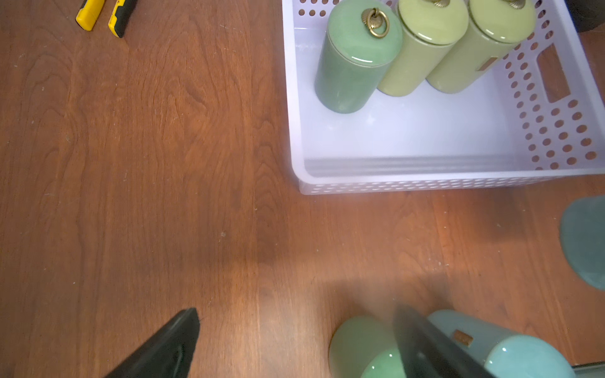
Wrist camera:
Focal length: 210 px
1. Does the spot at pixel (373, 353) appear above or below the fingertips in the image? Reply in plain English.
The spot at pixel (373, 353) appears below the fingertips in the image.
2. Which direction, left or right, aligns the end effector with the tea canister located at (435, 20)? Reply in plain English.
Right, no doubt.
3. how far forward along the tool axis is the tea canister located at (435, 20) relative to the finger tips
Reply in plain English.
21 cm along the approach axis.
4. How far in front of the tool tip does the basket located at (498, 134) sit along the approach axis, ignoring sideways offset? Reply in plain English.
24 cm ahead.
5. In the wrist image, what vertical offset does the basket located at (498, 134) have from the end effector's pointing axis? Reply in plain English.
2 cm up relative to the gripper axis.
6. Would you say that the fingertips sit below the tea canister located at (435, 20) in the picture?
Yes.
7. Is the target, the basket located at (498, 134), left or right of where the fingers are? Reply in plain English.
The answer is right.
